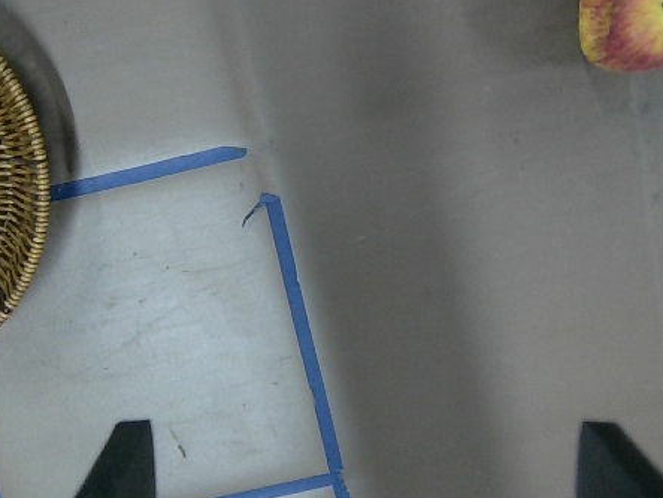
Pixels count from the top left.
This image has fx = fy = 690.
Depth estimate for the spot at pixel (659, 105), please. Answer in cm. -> 44.8
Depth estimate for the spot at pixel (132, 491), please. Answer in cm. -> 13.2
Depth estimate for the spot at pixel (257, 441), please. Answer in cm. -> 47.6
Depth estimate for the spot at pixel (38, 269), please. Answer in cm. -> 43.9
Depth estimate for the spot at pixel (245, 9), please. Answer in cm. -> 41.4
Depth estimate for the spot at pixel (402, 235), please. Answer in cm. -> 45.2
